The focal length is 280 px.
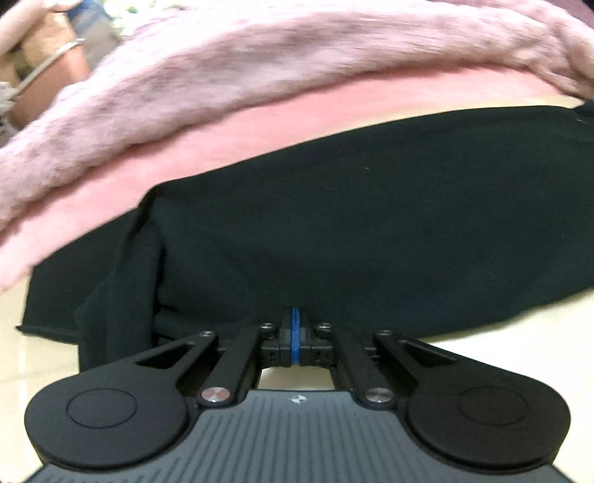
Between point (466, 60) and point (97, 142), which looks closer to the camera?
point (97, 142)

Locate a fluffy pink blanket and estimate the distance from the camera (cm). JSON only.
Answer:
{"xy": [260, 74], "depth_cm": 30.0}

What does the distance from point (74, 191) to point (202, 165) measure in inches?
8.78

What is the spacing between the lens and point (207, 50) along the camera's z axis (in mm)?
271

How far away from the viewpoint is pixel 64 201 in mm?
307

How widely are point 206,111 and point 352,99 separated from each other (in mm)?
187

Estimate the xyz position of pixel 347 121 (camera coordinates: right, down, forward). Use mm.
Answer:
(59, -151, 302)

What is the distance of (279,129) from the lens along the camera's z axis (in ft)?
1.020

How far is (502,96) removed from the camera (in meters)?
0.301

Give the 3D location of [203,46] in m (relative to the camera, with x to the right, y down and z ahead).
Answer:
(-0.122, -0.261, 0.272)

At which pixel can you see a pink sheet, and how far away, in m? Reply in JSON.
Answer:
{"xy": [186, 149], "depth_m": 0.315}

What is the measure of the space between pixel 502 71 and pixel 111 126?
653 millimetres

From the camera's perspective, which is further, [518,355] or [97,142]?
[97,142]

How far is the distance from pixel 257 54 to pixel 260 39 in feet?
0.073

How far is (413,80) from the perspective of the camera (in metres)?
0.319

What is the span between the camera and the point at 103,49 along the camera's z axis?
1176 mm

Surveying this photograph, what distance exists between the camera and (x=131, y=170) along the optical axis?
1.026 ft

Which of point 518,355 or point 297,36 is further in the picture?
point 297,36

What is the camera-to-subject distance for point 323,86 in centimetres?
32.1
